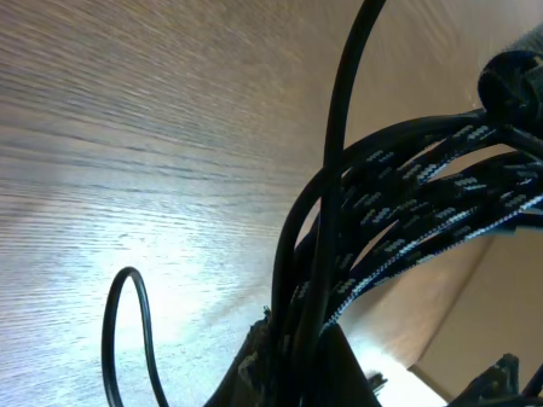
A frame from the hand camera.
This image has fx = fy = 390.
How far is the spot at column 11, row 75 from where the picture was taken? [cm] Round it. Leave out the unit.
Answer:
14
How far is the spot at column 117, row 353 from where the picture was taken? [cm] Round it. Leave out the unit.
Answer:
24
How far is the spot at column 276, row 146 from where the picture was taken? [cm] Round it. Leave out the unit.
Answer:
25
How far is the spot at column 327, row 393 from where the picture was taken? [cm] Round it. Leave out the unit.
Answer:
7
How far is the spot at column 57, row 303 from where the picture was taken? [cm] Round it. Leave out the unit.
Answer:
20
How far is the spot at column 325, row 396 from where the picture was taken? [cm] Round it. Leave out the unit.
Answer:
7
